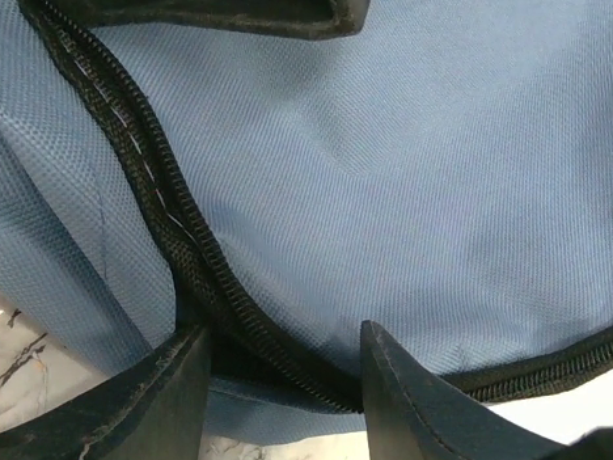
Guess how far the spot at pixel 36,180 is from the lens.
4.5 inches

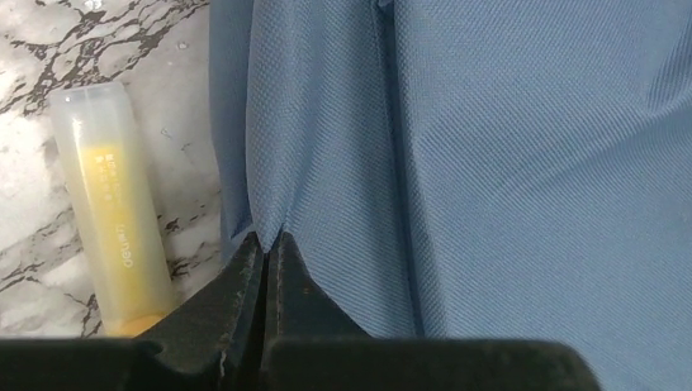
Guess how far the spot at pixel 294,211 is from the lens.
5.9 inches

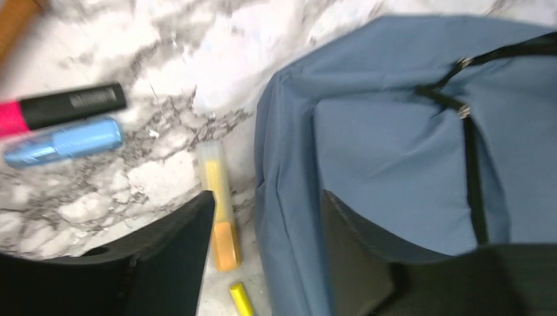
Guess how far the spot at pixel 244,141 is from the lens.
11.1 inches

